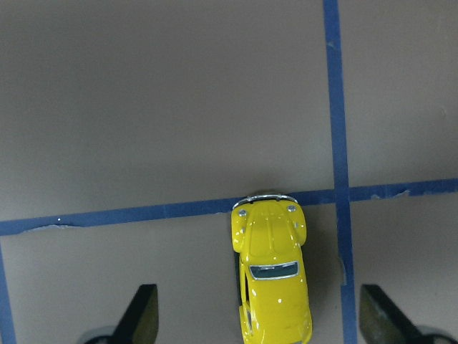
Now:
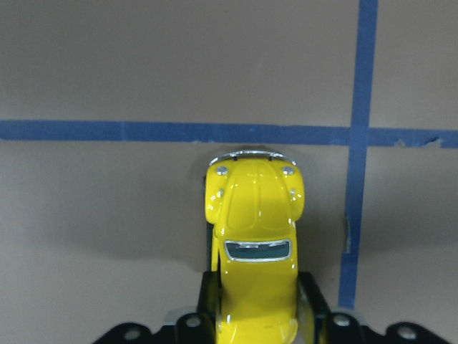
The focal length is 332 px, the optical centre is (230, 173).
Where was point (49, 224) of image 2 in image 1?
[117, 284]
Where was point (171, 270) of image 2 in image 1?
[209, 310]
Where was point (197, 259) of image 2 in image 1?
[228, 300]
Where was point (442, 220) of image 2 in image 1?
[419, 252]
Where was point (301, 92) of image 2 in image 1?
[293, 168]
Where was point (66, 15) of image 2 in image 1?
[119, 136]
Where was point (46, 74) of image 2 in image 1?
[108, 178]
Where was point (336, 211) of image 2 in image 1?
[332, 253]
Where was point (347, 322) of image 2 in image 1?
on the gripper
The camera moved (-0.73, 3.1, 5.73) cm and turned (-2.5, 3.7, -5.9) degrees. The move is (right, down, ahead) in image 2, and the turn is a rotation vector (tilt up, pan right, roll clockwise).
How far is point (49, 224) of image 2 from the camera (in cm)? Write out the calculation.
Same point in image 1: (117, 284)
Lens distortion: small
Without the rotation = (117, 284) rotated by (2.5, -3.7, 5.9) degrees = (84, 257)
Parallax in x = 84 - 49 = 35 px
Pixels from centre = 84 - 230 = -146 px
Depth = (focal length · move right - pixels from centre · move ahead) / parallax = (332 · (-0.73) - (-146) · 5.73) / 35 = (-242.36 - (-836.58)) / 35 = 594.22 / 35 = 17.0 cm
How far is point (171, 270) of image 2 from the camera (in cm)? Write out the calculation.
Same point in image 1: (209, 310)
Lens distortion: small
Without the rotation = (209, 310) rotated by (2.5, -3.7, 5.9) degrees = (175, 290)
Parallax in y = 290 - 270 = 20 px
Pixels from centre = 290 - 173 = 117 px
Depth = (focal length · move down - pixels from centre · move ahead) / parallax = (332 · 3.1 - 117 · 5.73) / 20 = (1029.2 - 670.41) / 20 = 358.79 / 20 = 17.9 cm
